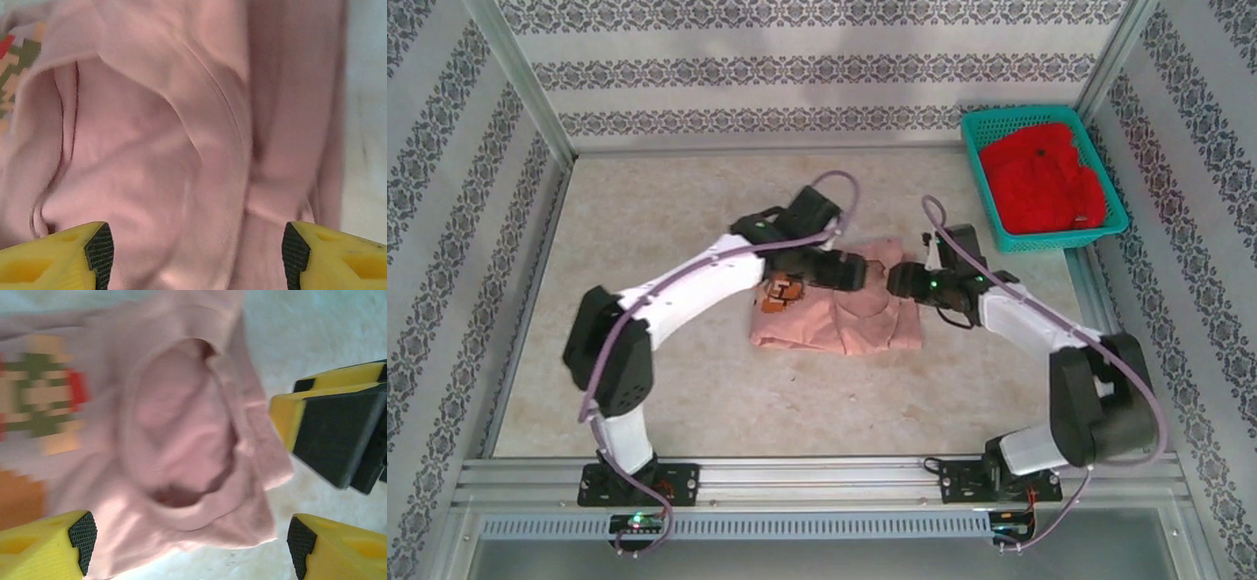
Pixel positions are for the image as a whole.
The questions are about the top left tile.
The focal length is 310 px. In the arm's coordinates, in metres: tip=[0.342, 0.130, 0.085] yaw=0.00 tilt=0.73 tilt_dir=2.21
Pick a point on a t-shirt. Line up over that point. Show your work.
T-shirt: at (173, 126)
Spot straight below the gripper: (256, 208)
Gap right in the picture: about -0.036 m
Gap up in the picture: about 0.039 m
Picture right, in the arm's axes = (cos(yaw), sin(yaw)) = (cos(0.00), sin(0.00)) = (1.000, 0.000)
Picture up, in the arm's axes = (-sin(yaw), cos(yaw)) = (0.000, 1.000)
Move = gap right * picture right + gap up * picture up = -0.036 * (1.000, 0.000) + 0.039 * (0.000, 1.000) = (-0.036, 0.039) m
New position = tip + move = (0.342, 0.130) + (-0.036, 0.039) = (0.306, 0.169) m
Distance to move = sqrt((-0.036)^2 + 0.039^2) = 0.053 m
Lined up before moving (within 0.02 m)? 0.053 >= 0.02, so no
